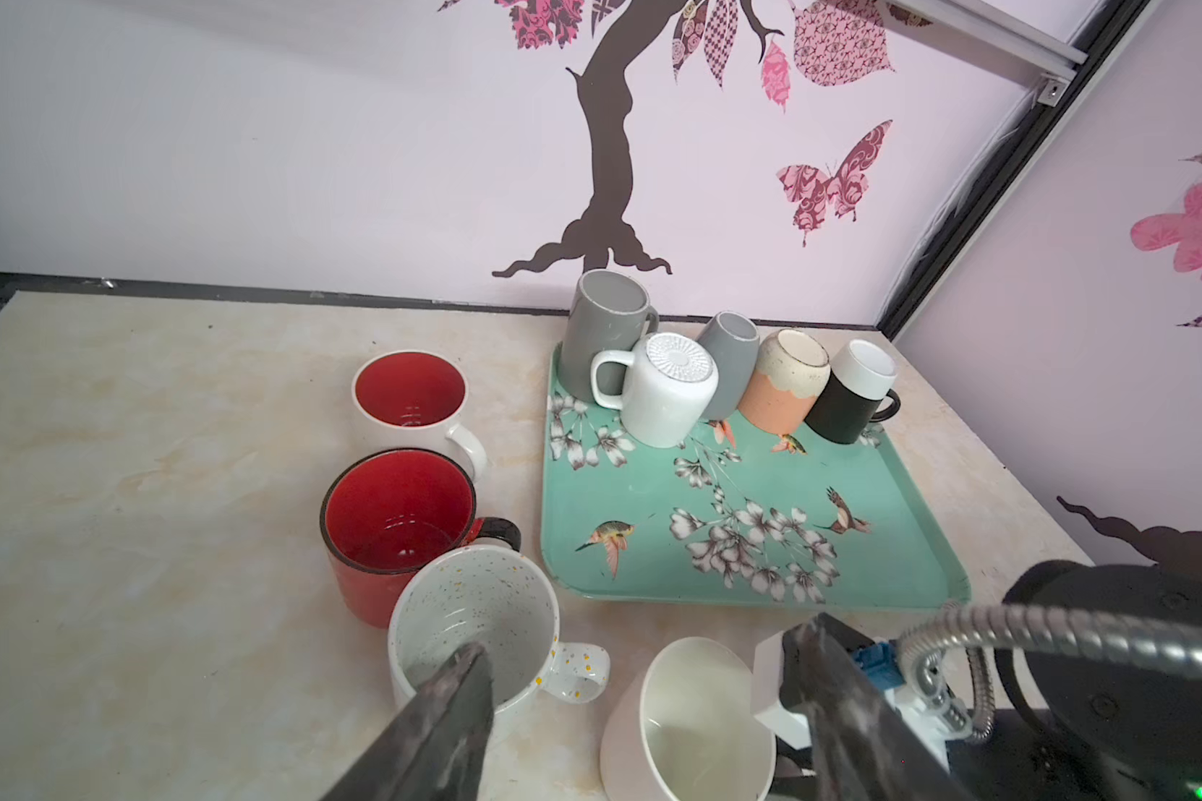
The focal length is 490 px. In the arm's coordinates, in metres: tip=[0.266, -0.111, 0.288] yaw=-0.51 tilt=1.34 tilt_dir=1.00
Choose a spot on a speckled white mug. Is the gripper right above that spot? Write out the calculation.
Speckled white mug: at (482, 594)
Where the gripper would land: below the picture
Offset right in the picture ≈ -0.047 m
Offset up in the picture ≈ 0.127 m
Picture right, in the arm's axes = (cos(yaw), sin(yaw)) = (cos(-0.51), sin(-0.51)) = (0.873, -0.488)
Picture up, in the arm's axes = (-sin(yaw), cos(yaw)) = (0.488, 0.873)
Move = offset right × picture right + offset up × picture up = -0.047 × (0.873, -0.488) + 0.127 × (0.488, 0.873) = (0.021, 0.134) m
Target = tip + move = (0.266, -0.111) + (0.021, 0.134) = (0.287, 0.023) m
Length of the move = √(0.021² + 0.134²) = 0.136 m
Lined up (within 0.02 m)? 0.136 ≥ 0.02, so no
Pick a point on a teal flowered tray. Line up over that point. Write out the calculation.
Teal flowered tray: at (752, 516)
Where the gripper would land: below the picture
Offset right in the picture ≈ 0.193 m
Offset up in the picture ≈ 0.266 m
Picture right, in the arm's axes = (cos(yaw), sin(yaw)) = (cos(-0.51), sin(-0.51)) = (0.873, -0.488)
Picture up, in the arm's axes = (-sin(yaw), cos(yaw)) = (0.488, 0.873)
Move = offset right × picture right + offset up × picture up = 0.193 × (0.873, -0.488) + 0.266 × (0.488, 0.873) = (0.298, 0.138) m
Target = tip + move = (0.266, -0.111) + (0.298, 0.138) = (0.564, 0.027) m
Length of the move = √(0.298² + 0.138²) = 0.328 m
Lined up before the move (within 0.02 m)? 0.328 ≥ 0.02, so no
